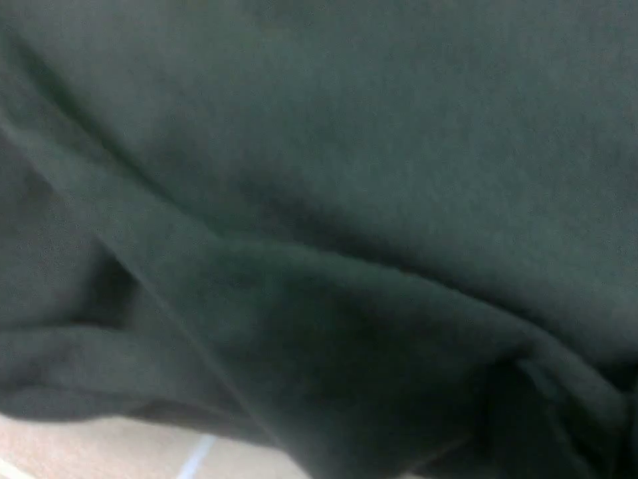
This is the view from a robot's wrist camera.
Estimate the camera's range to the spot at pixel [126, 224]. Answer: 12.5 cm.
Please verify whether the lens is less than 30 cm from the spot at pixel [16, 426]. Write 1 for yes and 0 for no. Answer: 1
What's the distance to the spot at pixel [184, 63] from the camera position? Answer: 12.2 cm.
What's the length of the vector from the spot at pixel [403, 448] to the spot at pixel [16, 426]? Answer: 8.5 cm.
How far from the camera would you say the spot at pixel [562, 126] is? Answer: 11.8 cm.
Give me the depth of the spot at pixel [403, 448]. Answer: 12.5 cm.
